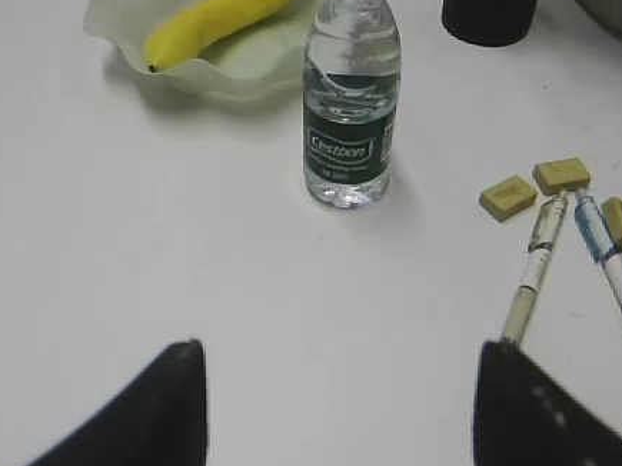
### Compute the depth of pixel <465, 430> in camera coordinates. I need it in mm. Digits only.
369

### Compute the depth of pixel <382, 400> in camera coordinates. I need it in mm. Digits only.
380

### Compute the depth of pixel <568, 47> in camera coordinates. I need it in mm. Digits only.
585

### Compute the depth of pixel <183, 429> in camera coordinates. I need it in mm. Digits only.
104

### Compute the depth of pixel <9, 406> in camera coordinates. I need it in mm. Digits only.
379

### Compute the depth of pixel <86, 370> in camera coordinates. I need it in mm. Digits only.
392

